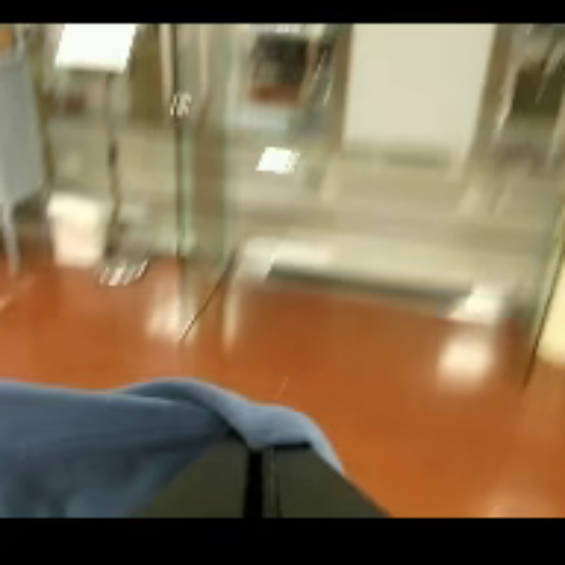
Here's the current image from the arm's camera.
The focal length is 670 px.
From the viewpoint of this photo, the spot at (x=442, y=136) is 2.598 m away.
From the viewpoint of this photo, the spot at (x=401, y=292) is 2.949 m away.
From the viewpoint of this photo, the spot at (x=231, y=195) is 2.982 m away.
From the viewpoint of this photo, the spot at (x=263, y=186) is 2.926 m away.
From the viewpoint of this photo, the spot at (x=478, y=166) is 2.610 m away.
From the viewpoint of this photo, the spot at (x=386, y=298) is 2.964 m away.
